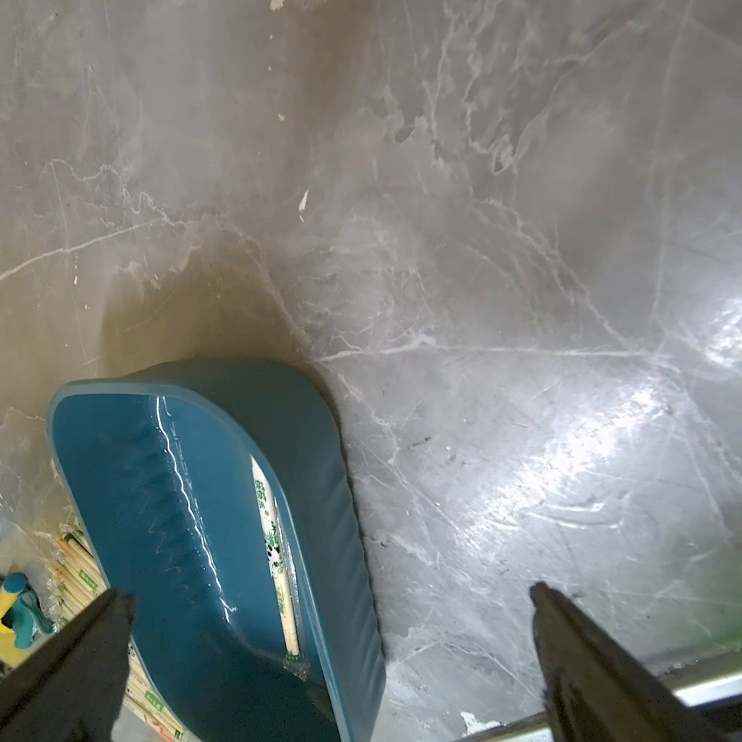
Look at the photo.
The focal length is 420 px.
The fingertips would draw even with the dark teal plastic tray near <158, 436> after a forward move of 0.166 m.
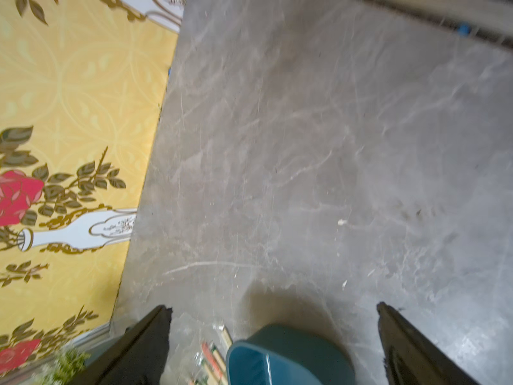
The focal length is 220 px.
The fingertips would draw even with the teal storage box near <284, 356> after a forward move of 0.072 m.
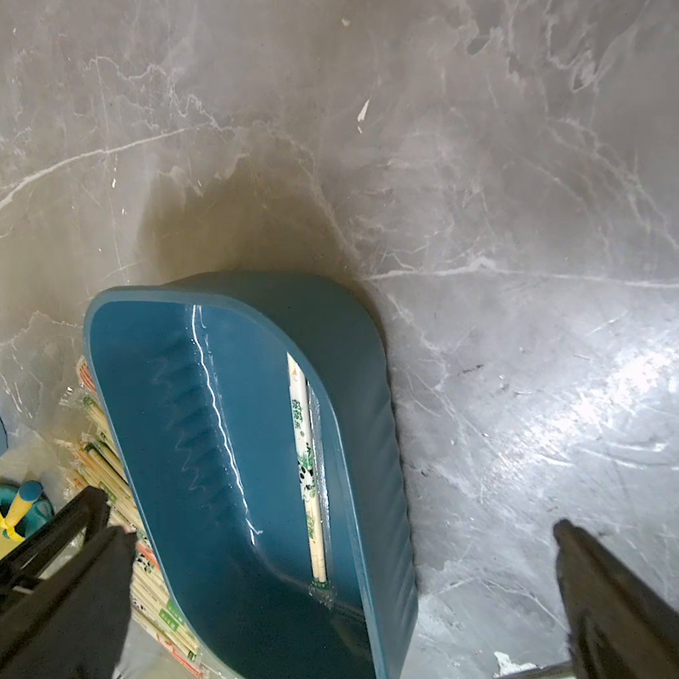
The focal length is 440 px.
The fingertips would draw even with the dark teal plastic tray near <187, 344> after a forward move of 0.176 m.
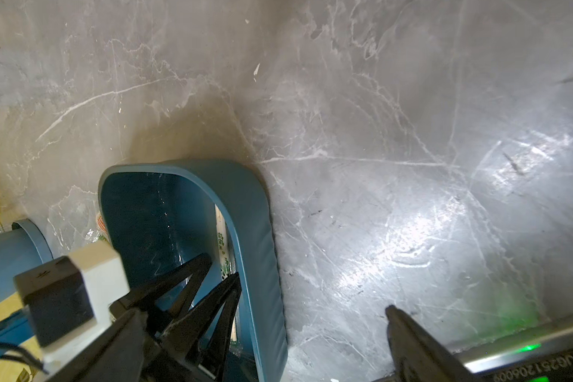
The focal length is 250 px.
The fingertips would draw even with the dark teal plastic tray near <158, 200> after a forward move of 0.174 m.
